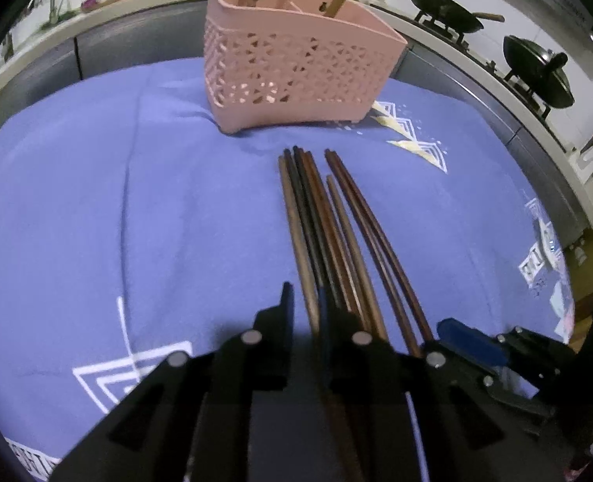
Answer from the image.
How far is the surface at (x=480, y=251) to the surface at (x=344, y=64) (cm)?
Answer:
About 21.1 cm.
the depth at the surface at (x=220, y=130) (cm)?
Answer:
About 17.2 cm.
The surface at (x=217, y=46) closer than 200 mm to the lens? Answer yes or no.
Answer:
Yes.
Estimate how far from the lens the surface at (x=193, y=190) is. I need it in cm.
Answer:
About 14.3 cm.
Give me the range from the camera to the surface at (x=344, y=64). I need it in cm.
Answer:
About 14.9 cm.
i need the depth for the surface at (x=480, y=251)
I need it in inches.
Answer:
About 7.3 in.
